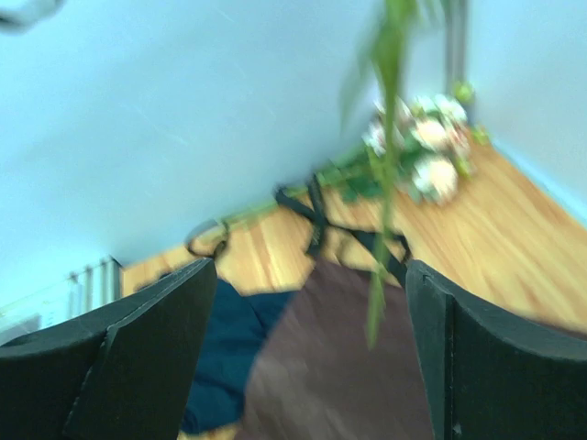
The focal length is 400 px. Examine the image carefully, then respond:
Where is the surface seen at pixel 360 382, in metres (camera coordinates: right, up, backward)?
(0.082, -0.195, -0.468)

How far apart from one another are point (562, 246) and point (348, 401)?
14.66 inches

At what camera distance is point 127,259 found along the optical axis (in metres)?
0.780

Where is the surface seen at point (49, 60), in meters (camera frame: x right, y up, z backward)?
(-0.306, 0.201, -0.516)

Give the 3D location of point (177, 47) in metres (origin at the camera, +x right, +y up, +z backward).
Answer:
(-0.158, 0.237, -0.550)

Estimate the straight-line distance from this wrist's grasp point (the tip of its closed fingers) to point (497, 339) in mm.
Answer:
84

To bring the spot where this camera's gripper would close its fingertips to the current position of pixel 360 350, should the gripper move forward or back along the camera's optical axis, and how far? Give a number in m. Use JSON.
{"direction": "forward", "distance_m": 0.349}

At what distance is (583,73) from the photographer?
461 mm

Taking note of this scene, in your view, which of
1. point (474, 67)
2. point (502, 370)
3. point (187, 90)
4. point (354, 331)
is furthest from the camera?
point (474, 67)

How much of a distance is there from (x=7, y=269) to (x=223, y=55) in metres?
0.521

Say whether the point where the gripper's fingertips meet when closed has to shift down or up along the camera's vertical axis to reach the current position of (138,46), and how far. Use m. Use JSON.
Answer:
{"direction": "up", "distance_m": 0.249}

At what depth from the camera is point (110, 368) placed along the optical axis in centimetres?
8.2

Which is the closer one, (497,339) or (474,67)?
(497,339)

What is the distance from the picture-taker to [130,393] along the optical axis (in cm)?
9.0

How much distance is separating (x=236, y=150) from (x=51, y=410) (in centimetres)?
64.6

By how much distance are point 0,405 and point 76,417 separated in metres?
0.017

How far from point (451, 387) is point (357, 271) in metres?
0.501

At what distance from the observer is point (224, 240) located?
2.345 ft

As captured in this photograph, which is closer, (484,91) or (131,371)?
(131,371)

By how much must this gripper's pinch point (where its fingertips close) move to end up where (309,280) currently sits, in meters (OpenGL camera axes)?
(0.019, -0.069, -0.428)

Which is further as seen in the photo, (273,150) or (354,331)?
(273,150)

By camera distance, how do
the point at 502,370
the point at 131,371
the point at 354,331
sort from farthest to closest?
the point at 354,331 > the point at 131,371 > the point at 502,370

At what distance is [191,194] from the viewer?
723mm

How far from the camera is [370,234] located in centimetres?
63.8

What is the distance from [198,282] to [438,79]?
0.725 meters

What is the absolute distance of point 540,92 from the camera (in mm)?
543

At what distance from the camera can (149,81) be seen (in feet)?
1.870
